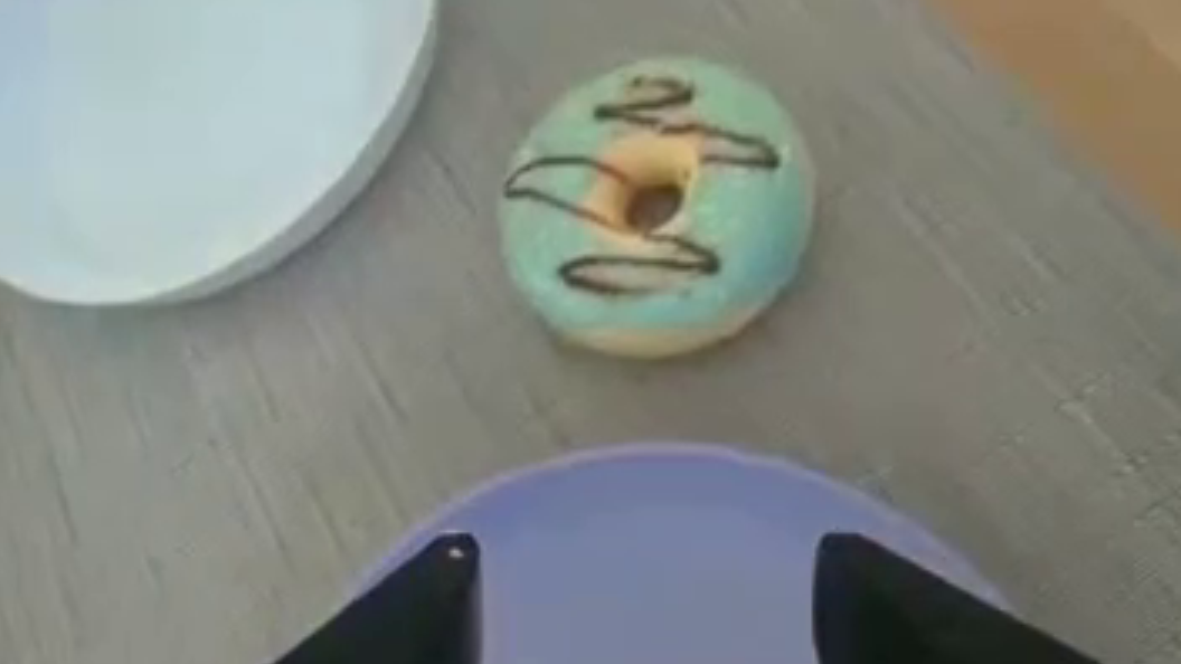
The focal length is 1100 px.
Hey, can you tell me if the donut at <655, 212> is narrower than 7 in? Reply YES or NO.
YES
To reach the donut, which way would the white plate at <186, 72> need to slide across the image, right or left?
right
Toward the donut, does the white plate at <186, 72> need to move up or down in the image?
down
